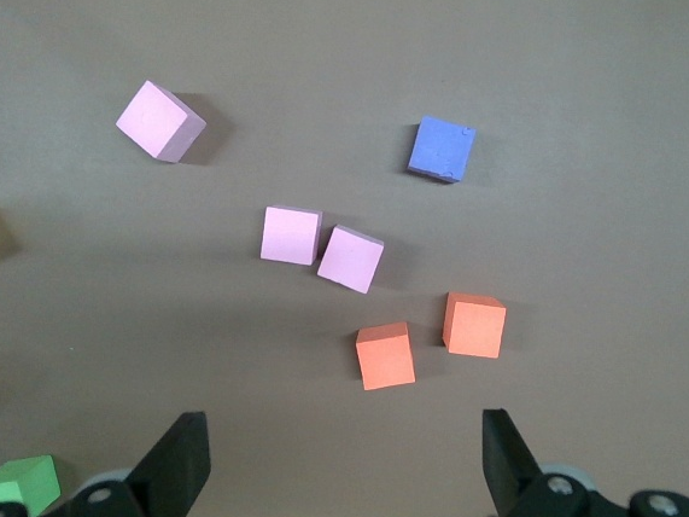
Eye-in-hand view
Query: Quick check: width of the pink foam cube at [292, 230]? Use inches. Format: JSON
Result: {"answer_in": 2.5}
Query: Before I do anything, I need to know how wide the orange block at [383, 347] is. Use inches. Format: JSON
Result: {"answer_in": 2.5}
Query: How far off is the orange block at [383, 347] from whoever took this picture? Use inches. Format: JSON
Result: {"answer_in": 21.6}
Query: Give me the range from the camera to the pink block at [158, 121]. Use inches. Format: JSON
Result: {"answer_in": 20.5}
